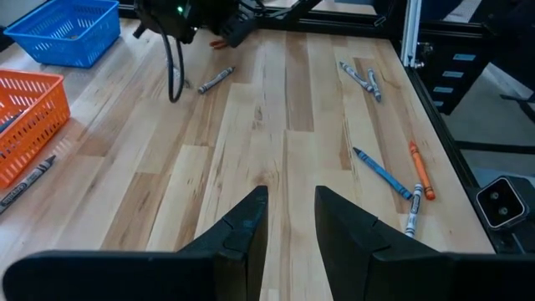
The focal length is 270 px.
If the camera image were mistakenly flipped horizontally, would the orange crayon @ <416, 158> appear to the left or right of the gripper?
left
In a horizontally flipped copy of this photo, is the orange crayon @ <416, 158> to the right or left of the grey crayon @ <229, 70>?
left
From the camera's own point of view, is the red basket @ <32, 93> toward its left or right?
left
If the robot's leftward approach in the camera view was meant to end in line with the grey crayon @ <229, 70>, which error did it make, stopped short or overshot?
stopped short
